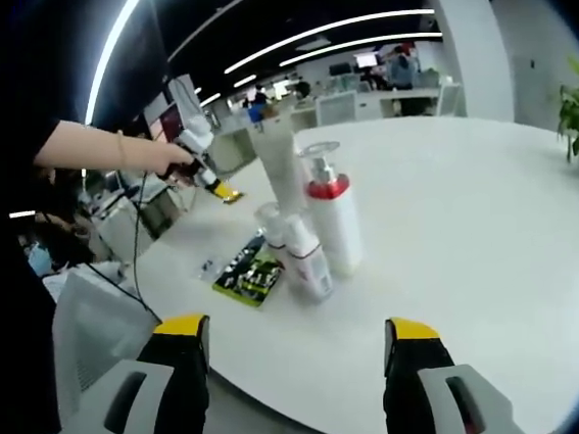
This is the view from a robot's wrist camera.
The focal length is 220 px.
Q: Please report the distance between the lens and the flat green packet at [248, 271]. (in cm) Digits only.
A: 32.8
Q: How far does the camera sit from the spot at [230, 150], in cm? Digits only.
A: 364.2
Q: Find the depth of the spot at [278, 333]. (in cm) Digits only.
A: 22.5
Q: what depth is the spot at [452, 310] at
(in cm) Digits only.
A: 16.6
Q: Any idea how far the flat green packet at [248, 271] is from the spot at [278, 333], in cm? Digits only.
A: 12.6
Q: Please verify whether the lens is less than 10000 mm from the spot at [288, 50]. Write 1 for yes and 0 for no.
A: 1
